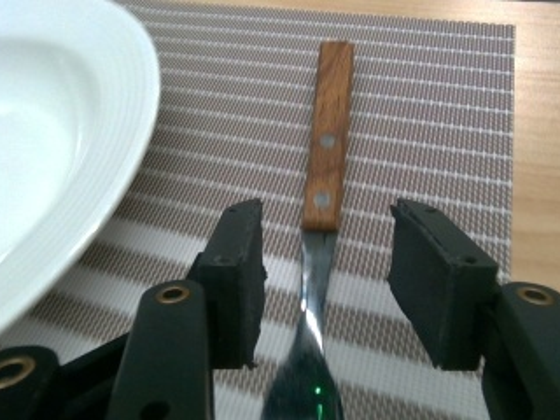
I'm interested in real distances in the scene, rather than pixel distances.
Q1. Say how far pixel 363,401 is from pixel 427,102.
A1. about 12.5cm

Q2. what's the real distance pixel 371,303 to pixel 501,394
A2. about 6.1cm

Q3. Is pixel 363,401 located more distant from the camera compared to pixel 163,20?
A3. nope

